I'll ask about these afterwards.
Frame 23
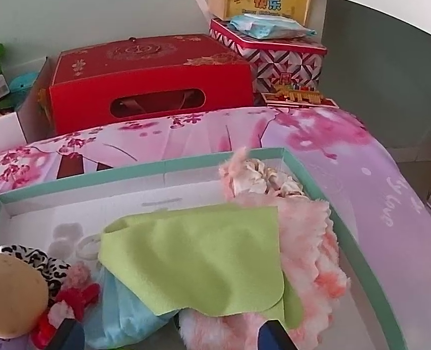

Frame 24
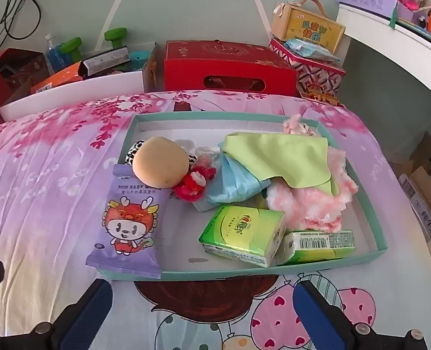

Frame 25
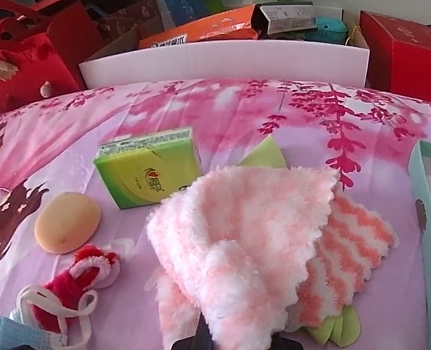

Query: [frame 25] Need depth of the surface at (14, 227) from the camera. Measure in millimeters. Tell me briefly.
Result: 206 millimetres or so.
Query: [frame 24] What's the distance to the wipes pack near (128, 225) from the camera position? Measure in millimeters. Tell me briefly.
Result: I'd say 163 millimetres.
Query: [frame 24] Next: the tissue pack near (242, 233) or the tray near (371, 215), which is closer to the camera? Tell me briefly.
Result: The tissue pack, I think.
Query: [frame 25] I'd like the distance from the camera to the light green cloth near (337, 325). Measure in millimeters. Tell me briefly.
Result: The camera is 114 millimetres from the light green cloth near (337, 325).
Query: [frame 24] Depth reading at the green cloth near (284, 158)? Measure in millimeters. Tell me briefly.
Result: About 204 millimetres from the camera.
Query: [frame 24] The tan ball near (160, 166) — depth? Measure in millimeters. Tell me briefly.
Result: It's about 191 millimetres away.
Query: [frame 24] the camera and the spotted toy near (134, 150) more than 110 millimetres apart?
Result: yes
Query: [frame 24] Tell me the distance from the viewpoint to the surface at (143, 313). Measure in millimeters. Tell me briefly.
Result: The camera is 155 millimetres from the surface at (143, 313).
